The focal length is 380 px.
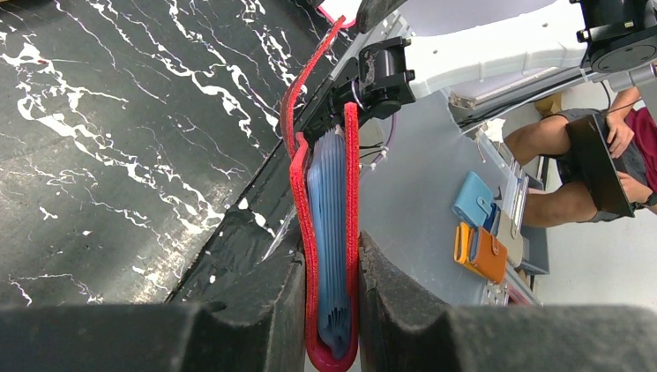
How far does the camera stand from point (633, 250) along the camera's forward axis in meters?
2.118

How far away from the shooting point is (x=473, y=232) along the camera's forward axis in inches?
28.70

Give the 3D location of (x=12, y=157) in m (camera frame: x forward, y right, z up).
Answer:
(0.335, -0.275, 0.025)

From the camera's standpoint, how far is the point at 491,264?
0.720 meters

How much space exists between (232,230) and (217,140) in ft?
0.357

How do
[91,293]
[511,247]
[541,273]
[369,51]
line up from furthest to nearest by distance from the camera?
[541,273] → [511,247] → [369,51] → [91,293]

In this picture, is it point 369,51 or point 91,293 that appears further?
point 369,51

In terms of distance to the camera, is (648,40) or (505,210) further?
(505,210)

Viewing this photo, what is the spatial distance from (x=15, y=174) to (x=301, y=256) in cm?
35.1

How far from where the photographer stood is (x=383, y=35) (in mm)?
706

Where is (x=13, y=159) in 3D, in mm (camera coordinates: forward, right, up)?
(335, -275, 23)

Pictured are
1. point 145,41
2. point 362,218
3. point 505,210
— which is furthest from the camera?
point 505,210

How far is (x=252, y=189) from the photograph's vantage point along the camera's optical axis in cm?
47.7

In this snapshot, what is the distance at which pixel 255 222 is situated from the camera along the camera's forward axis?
1.540ft

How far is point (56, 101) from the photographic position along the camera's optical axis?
1.195ft

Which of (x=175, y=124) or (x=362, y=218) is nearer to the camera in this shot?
(x=175, y=124)

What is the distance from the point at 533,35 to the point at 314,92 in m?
0.298

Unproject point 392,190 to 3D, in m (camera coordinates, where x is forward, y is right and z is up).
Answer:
(0.636, 0.108, -0.008)

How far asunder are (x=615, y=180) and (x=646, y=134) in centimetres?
51.1

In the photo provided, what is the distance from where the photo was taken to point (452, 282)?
0.686 m

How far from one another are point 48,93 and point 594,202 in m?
1.499

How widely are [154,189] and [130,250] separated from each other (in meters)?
0.067

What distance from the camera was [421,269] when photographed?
640 millimetres
